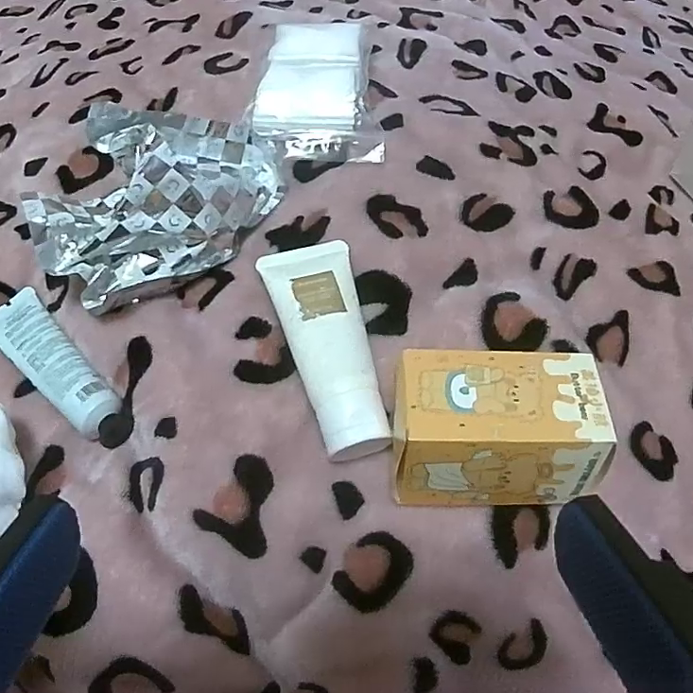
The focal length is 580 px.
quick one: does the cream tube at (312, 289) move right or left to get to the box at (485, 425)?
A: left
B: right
B

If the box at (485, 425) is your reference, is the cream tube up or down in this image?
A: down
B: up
B

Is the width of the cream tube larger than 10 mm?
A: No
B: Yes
B

